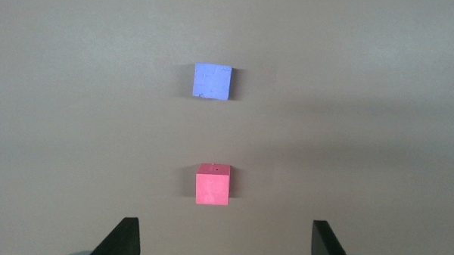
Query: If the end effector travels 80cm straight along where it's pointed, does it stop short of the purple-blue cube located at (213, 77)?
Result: Nope
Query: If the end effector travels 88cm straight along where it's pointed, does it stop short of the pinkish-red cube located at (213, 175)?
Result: Nope
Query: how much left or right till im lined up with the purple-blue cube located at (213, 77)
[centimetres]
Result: Left: 4.4cm
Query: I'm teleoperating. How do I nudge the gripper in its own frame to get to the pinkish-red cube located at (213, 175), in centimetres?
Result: Left: 4.8cm, down: 6.2cm, forward: 36.8cm
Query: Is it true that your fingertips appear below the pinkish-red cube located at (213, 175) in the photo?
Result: Yep
